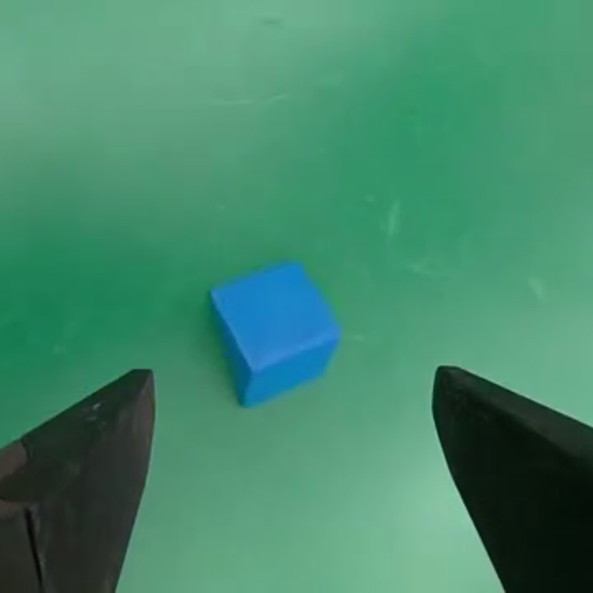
The lone blue block has a width of 3.3cm.
